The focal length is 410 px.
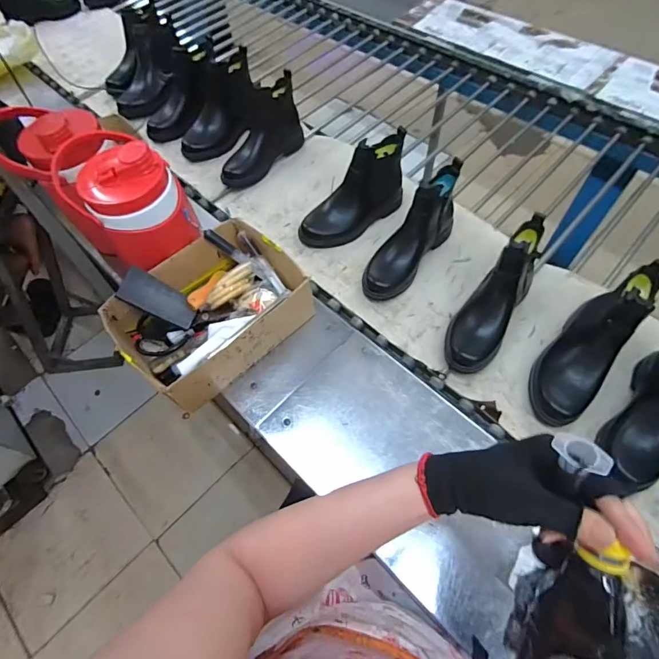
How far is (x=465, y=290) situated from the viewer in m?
0.762

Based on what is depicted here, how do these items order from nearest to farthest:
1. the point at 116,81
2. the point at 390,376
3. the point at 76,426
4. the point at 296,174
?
1. the point at 390,376
2. the point at 296,174
3. the point at 116,81
4. the point at 76,426

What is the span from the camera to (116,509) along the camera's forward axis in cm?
128.0

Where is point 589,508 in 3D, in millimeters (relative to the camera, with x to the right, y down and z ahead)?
(169, 116, 268)

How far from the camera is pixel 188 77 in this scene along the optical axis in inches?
37.93

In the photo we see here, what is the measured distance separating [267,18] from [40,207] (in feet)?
3.286

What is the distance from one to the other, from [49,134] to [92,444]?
1083 millimetres

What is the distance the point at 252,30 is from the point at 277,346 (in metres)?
1.159

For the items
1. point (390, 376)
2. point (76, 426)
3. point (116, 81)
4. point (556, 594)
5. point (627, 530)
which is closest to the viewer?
point (627, 530)

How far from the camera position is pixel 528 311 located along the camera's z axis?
2.380ft

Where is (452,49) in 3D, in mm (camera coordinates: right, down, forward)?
(332, -754, 1113)

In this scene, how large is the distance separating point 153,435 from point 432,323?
107.8 cm

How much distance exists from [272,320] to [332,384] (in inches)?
5.53

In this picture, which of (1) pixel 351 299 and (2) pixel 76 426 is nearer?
(1) pixel 351 299

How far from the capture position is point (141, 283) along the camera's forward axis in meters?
0.627

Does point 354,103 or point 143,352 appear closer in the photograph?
point 143,352

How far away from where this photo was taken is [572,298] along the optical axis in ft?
2.353

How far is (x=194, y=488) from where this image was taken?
1.307 metres

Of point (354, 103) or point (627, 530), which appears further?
point (354, 103)

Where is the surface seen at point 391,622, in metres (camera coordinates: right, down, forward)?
(0.063, 0.297, 0.418)

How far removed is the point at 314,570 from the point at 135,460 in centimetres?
122.3

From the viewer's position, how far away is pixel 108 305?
63.6cm

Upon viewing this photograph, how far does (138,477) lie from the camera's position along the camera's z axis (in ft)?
4.369
